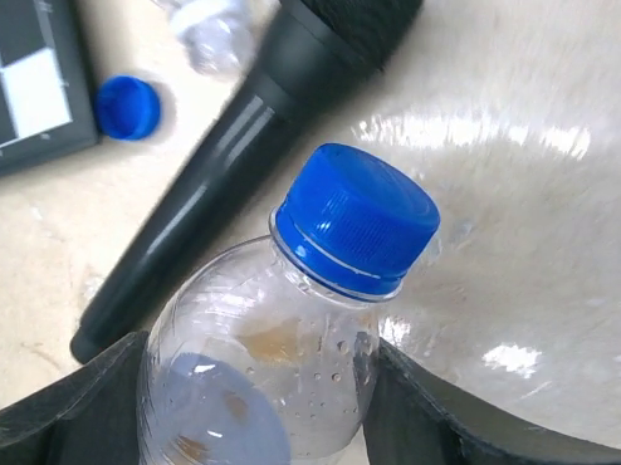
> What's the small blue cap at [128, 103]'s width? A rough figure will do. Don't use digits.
Three centimetres.
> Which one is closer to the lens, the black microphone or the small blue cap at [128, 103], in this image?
The black microphone.
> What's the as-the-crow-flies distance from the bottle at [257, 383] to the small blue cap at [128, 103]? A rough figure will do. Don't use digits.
Nineteen centimetres.
